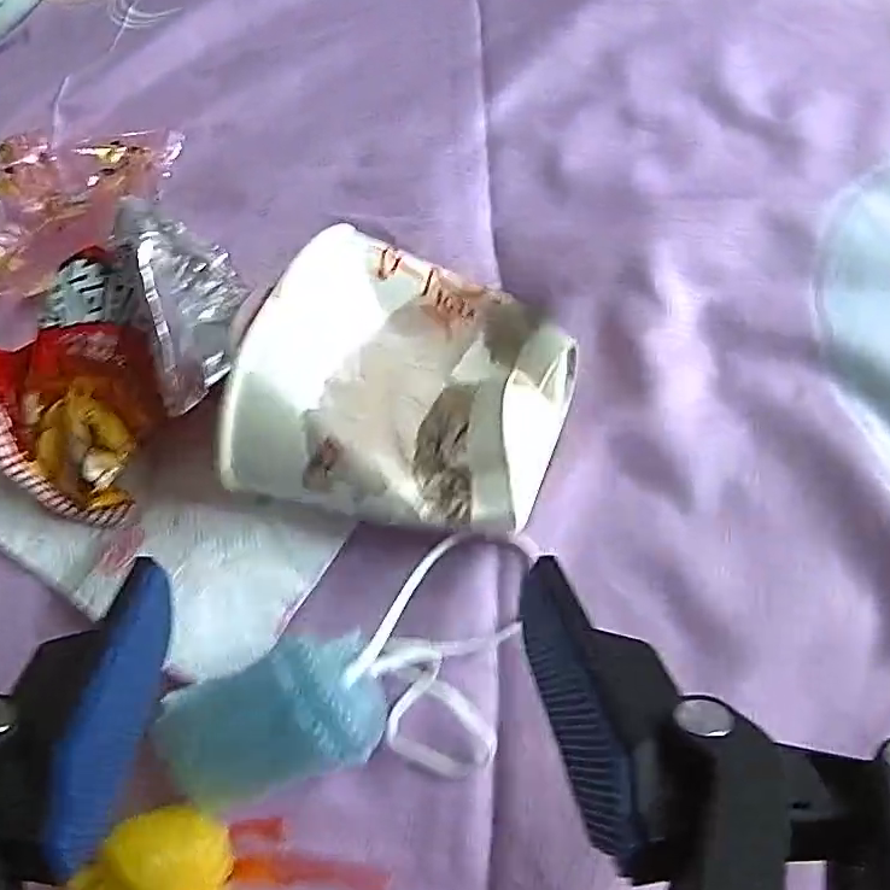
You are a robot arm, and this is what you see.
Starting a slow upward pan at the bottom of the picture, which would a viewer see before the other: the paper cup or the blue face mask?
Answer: The blue face mask.
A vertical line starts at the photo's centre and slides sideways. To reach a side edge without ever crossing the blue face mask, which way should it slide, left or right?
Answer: Right.
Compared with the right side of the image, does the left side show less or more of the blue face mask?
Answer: More.
